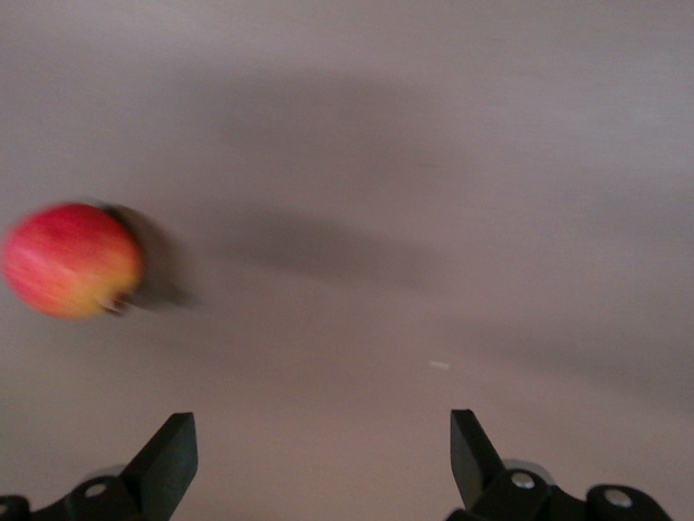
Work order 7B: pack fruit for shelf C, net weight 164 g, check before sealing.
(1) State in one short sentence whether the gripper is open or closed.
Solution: The gripper is open.
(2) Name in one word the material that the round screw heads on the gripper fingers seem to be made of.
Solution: Metal
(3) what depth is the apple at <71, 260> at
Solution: 26.9 centimetres
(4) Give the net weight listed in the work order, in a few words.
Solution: 164 g
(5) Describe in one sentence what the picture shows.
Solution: A round red and yellow fruit-like object sits on a plain greyish surface, with two black gripper fingers at the bottom of the view.
